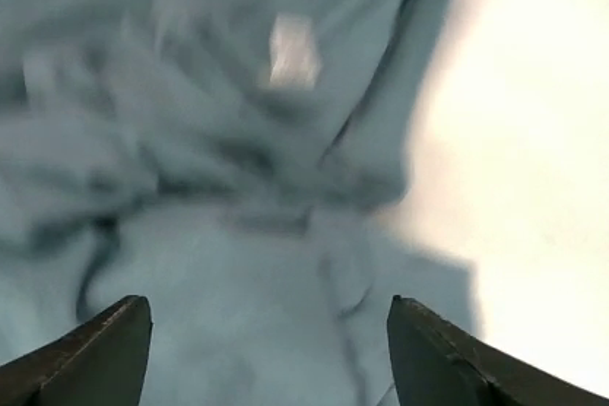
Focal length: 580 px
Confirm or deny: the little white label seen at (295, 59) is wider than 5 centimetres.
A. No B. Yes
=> A.
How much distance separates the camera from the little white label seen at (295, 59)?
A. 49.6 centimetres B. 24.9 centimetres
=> B.
